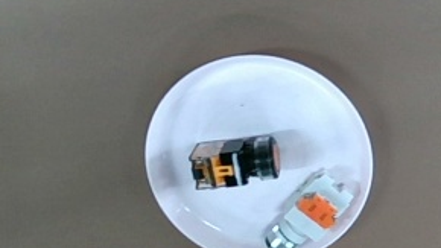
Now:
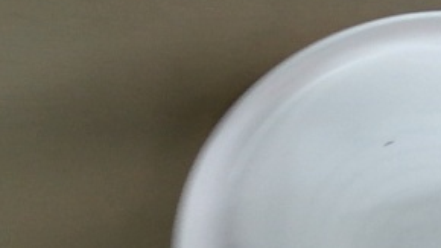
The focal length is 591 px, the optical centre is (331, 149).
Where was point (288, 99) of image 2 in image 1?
[197, 83]
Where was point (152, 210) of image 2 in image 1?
[135, 127]
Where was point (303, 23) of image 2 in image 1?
[205, 50]
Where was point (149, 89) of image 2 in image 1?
[136, 73]
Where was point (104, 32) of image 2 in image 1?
[116, 46]
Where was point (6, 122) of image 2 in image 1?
[69, 82]
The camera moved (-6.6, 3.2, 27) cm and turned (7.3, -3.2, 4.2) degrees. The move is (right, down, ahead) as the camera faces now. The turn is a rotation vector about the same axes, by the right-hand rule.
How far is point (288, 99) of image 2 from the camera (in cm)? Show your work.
Same point in image 1: (197, 83)
Lens distortion: small
Corrected for the turn = (197, 83) rotated by (-7.3, 3.2, -4.2) degrees = (230, 167)
Shift in y = 167 - 99 = 68 px
Pixels from centre = 167 - 149 = 18 px
Depth = (focal length × move down - pixels from centre × move ahead) / shift = (591 × 3.2 - 18 × 27) / 68 = (1891.2 - 486) / 68 = 1405.2 / 68 = 20.7 cm
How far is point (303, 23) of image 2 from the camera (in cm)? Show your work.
Same point in image 1: (205, 50)
Lens distortion: small
Corrected for the turn = (205, 50) rotated by (-7.3, 3.2, -4.2) degrees = (236, 135)
Shift in y = 135 - 23 = 112 px
Pixels from centre = 135 - 149 = -14 px
Depth = (focal length × move down - pixels from centre × move ahead) / shift = (591 × 3.2 - (-14) × 27) / 112 = (1891.2 - (-378)) / 112 = 2269.2 / 112 = 20.3 cm
